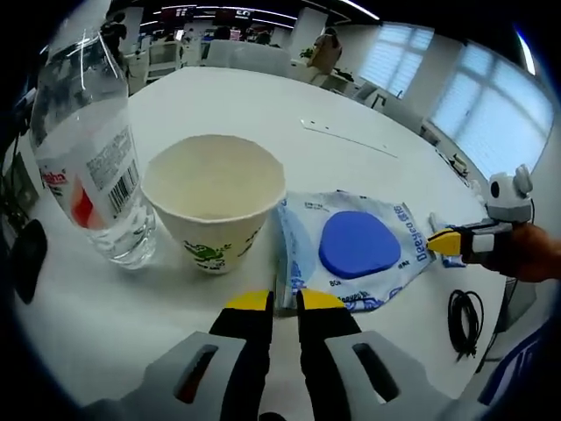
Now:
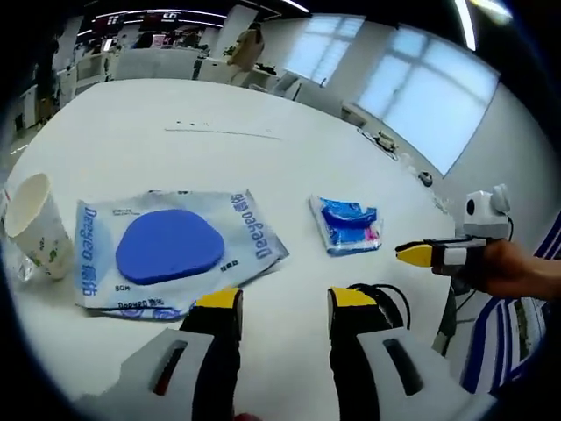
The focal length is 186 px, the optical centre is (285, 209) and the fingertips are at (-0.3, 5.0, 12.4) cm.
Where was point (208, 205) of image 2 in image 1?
[381, 212]
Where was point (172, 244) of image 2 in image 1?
[368, 243]
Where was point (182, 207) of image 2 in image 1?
[365, 211]
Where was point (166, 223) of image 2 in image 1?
[356, 224]
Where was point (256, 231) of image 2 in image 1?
[417, 239]
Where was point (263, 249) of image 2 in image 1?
[421, 254]
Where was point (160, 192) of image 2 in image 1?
[347, 193]
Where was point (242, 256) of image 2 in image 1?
[410, 258]
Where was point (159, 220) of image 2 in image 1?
[350, 221]
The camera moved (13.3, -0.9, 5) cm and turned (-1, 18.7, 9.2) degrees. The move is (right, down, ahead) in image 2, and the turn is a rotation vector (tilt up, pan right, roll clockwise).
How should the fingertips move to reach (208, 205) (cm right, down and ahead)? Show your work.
Match in image 1: (381, 212)
Lens distortion: too large to triangulate
Depth ≈ 19.7 cm
Right of the camera ≈ -8.8 cm
Down from the camera ≈ -0.4 cm
From the fingertips = (right, down, depth) - fingertips = (-8.8, -0.4, 19.7) - (-0.3, 5.0, 12.4) = (-8.5, -5.4, 7.3) cm
Between the fingers? no
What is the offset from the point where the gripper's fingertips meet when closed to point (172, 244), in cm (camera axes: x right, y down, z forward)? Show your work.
Match in image 1: (368, 243)
Lens distortion: too large to triangulate
Depth ≈ 14.5 cm
Right of the camera ≈ -10.4 cm
Down from the camera ≈ 3.2 cm
From the fingertips = (right, down, depth) - fingertips = (-10.4, 3.2, 14.5) - (-0.3, 5.0, 12.4) = (-10.1, -1.8, 2.1) cm
Between the fingers? no
